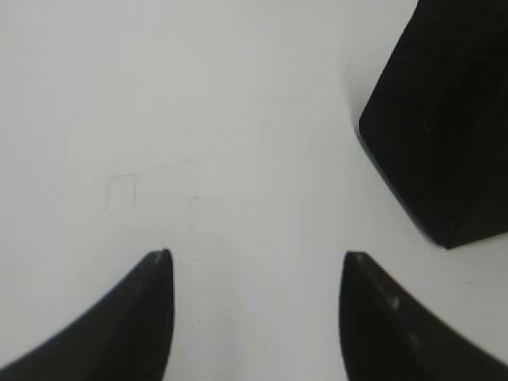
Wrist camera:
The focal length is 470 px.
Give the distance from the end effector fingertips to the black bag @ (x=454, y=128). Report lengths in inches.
Around 12.1 inches, I'd say.
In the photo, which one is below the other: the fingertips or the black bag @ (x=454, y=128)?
The fingertips appear below the black bag @ (x=454, y=128) in the photo.
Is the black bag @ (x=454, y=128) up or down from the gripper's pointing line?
It's down.
